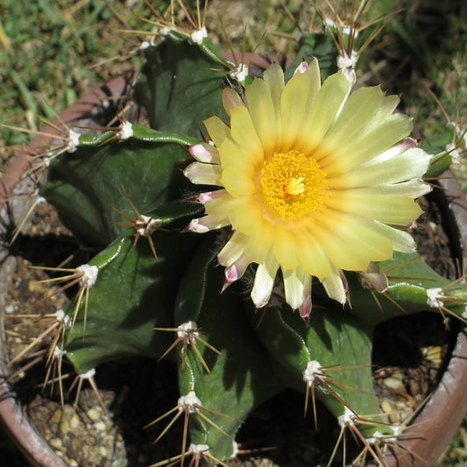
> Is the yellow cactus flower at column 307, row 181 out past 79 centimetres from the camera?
no
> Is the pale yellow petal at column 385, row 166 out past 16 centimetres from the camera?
yes
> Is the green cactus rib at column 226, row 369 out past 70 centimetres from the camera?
no
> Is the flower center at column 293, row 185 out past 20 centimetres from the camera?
yes
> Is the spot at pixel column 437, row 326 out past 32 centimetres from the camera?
yes
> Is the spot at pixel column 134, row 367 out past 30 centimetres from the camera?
yes
